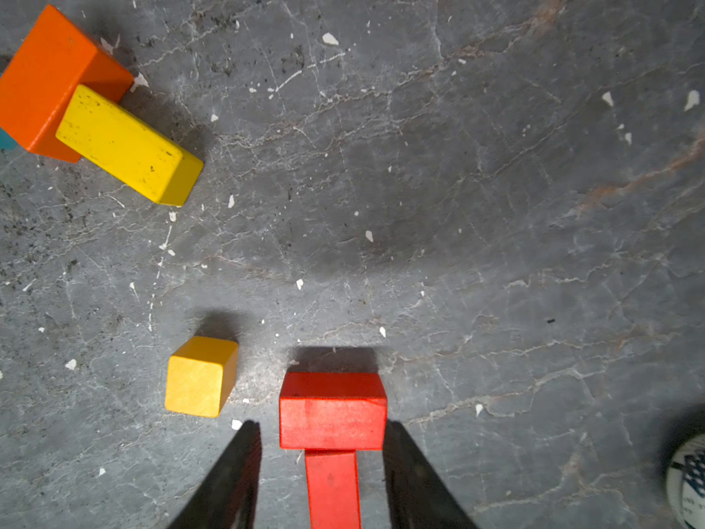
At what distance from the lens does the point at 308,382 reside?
6.90 inches

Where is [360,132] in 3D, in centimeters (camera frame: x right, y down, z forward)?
(0.4, -7.1, 17.3)

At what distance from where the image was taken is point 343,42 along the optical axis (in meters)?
0.167

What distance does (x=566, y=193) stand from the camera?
0.187m

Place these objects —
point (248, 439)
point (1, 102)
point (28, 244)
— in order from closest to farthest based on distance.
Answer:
point (248, 439), point (1, 102), point (28, 244)

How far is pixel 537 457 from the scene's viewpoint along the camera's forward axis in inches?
8.16

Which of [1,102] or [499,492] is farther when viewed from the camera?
[499,492]

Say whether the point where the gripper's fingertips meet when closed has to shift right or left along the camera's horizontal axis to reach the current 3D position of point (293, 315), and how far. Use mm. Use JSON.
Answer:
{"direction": "left", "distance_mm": 31}

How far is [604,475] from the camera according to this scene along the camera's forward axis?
0.212 metres

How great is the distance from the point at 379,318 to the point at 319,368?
48mm

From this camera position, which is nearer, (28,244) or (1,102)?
(1,102)

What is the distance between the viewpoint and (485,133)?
0.179m

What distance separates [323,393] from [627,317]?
19.3 centimetres

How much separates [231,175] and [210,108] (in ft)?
0.120

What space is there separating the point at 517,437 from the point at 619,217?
143 mm

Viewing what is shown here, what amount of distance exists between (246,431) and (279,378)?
109 millimetres

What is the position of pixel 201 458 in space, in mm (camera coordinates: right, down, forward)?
(-101, 121, 190)

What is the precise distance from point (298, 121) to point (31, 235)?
0.573 ft

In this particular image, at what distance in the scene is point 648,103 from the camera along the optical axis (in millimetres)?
184

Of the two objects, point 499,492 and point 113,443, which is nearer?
point 113,443

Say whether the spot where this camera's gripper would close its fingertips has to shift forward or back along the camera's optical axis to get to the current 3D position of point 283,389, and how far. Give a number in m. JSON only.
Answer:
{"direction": "forward", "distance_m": 0.073}

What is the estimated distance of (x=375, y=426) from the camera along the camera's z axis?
0.539 ft

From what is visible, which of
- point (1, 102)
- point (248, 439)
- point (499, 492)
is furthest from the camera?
point (499, 492)

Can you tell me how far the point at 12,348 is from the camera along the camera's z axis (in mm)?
171

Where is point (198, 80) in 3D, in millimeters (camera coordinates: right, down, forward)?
(-88, -98, 162)

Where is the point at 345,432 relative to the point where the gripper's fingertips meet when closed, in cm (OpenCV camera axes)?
(0.3, 3.6, 6.9)

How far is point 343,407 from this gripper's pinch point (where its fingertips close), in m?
0.071
